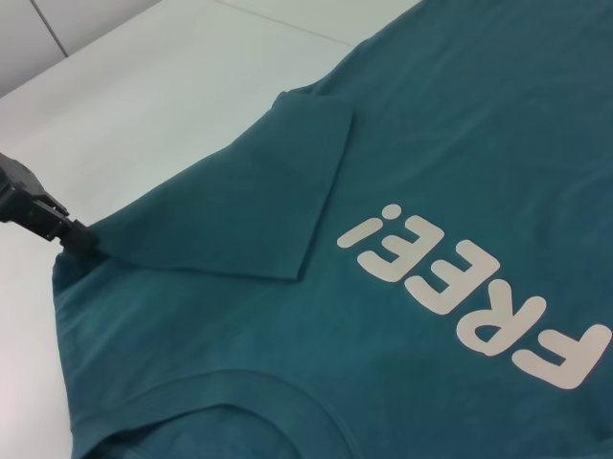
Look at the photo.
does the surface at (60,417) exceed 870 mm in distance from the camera No.
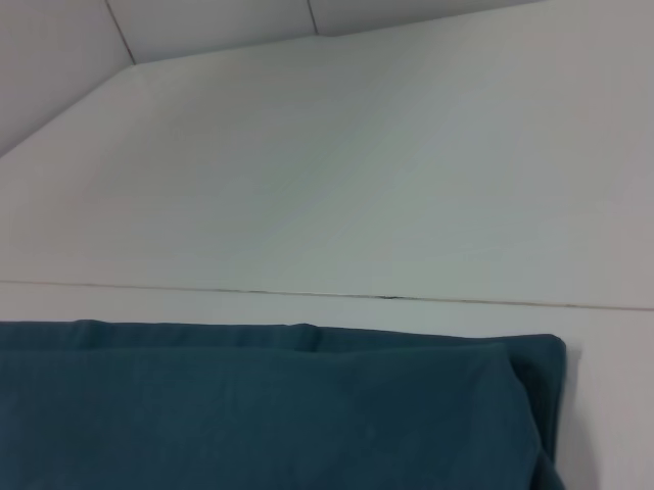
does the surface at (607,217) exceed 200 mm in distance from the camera Yes.
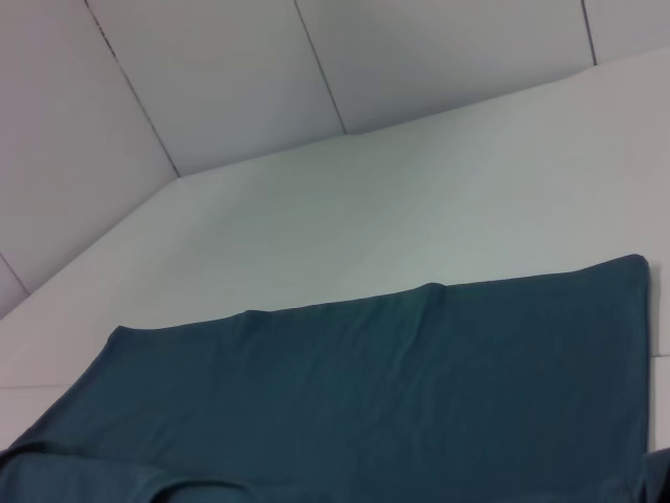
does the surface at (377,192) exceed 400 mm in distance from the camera Yes.
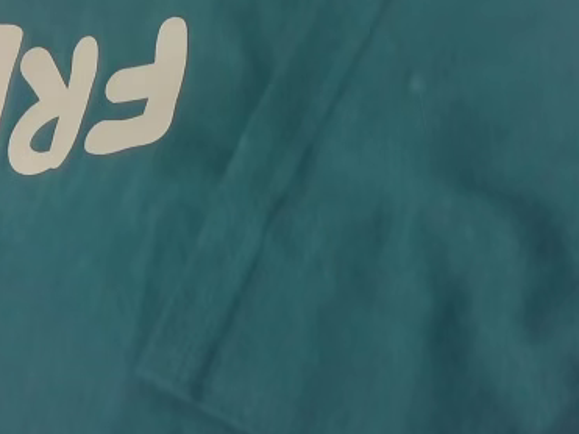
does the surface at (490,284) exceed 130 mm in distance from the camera Yes.
